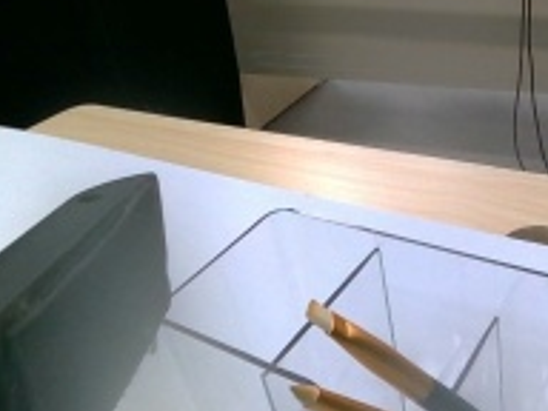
depth reading for the point at (x=144, y=226) (m) = 0.09
the point at (x=369, y=41) depth (m) = 1.65
the point at (x=498, y=69) range from camera (m) = 1.47
nearer of the point at (x=483, y=363) and the point at (x=423, y=24) = point at (x=483, y=363)
less depth (the point at (x=372, y=49) vs the point at (x=532, y=189)) = point at (x=532, y=189)
